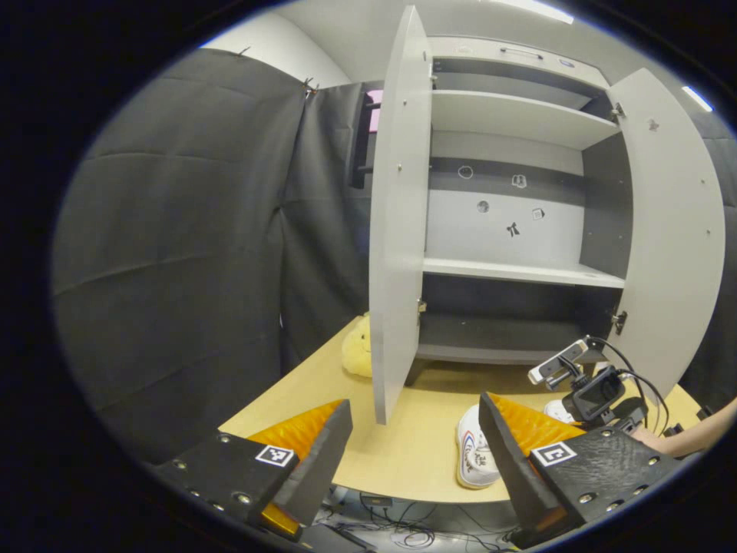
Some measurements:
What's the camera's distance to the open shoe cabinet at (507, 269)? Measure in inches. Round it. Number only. 16
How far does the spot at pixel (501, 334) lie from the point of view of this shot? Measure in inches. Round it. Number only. 21
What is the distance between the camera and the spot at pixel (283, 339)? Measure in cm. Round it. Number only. 107
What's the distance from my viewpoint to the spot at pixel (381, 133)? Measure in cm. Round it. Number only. 19
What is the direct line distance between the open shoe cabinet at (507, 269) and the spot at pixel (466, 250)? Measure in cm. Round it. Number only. 29
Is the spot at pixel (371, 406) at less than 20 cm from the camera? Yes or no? no
